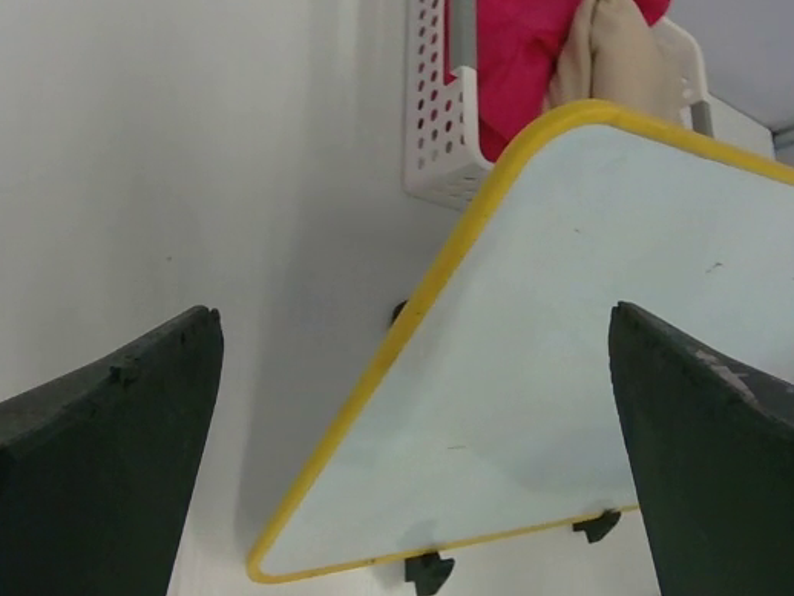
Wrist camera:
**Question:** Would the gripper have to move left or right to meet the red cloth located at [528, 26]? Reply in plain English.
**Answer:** Aligning the TCP with the red cloth located at [528, 26] requires a shift to the right.

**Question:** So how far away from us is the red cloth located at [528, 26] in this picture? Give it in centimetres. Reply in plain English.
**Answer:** Measured from the camera, the red cloth located at [528, 26] is 46.2 centimetres away.

